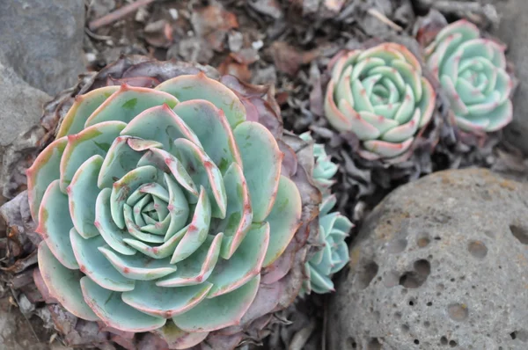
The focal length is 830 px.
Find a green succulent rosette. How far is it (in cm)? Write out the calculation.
Pixel: (165, 208)
Edge pixels: (35, 222), (299, 195)
Size in the image = √((299 - 35)² + (222 - 195)²) = 265 px
Actual size ≈ 13.4 cm
Depth = focal length × actual size / size in the image = 830 × 13.4 / 265 = 42.0 cm
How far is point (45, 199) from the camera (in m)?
0.41
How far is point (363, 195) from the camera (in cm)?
57.6
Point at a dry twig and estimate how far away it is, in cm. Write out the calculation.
Pixel: (384, 19)
Edge pixels: (369, 9), (402, 31)
Size in the image = √((402 - 369)² + (31 - 9)²) = 40 px
Actual size ≈ 3.0 cm
Depth = focal length × actual size / size in the image = 830 × 3.0 / 40 = 62.2 cm
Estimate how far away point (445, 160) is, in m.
0.60
